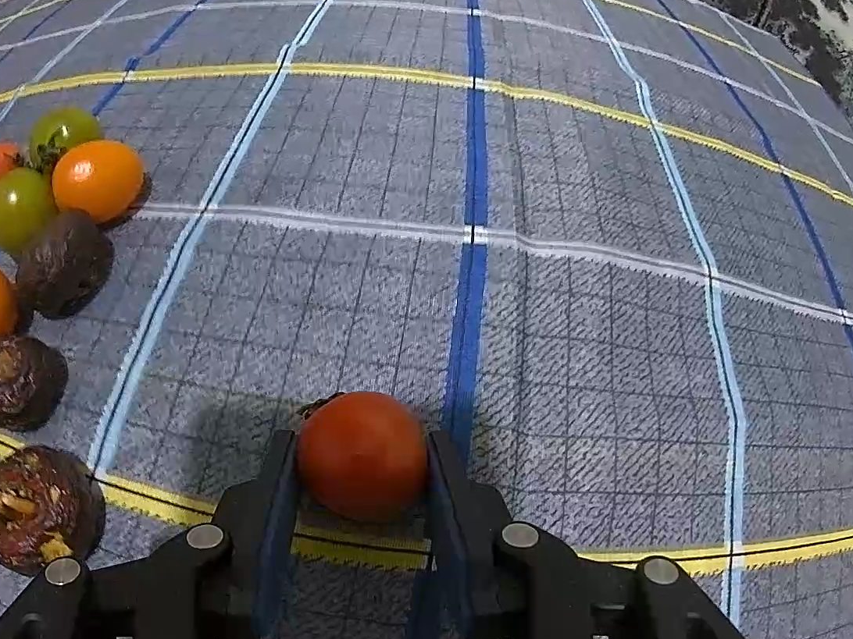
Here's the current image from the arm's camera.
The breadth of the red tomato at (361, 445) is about 3.0 centimetres.
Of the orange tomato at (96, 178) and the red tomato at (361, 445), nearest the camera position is the red tomato.
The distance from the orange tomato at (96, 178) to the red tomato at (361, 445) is 14.1 centimetres.
